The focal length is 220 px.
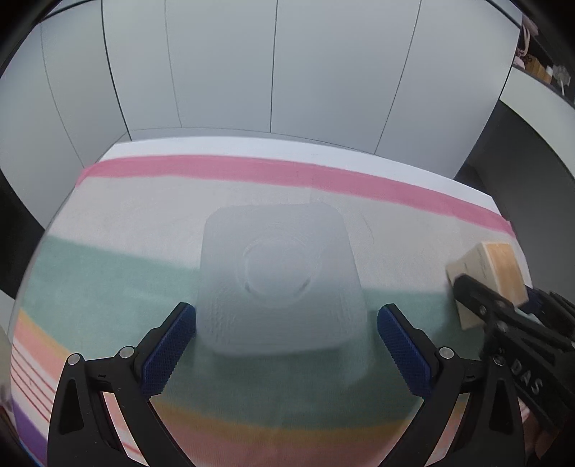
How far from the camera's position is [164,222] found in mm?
142

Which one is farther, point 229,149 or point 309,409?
point 229,149

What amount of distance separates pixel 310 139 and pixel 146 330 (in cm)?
95.4

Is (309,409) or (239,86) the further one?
(239,86)

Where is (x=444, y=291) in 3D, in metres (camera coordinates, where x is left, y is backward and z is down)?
(-0.114, -0.127, 0.035)

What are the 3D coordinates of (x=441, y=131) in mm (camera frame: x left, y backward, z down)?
(-649, -661, -465)

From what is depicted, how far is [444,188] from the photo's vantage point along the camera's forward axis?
19.1 cm

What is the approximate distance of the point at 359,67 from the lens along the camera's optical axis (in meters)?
0.568

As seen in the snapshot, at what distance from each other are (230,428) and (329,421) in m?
0.050

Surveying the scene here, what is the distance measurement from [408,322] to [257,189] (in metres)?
0.135

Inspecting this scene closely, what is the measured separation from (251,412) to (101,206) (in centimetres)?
20.3

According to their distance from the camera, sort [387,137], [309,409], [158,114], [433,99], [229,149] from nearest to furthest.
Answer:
[309,409] → [229,149] → [433,99] → [387,137] → [158,114]

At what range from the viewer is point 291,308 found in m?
0.093

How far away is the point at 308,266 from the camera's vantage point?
104 mm

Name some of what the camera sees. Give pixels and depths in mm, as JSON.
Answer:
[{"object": "translucent lidded container", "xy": [280, 280], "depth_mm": 100}]

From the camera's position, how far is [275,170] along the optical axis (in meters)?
0.177

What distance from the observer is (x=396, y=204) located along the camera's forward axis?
0.168m

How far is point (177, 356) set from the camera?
0.270 feet
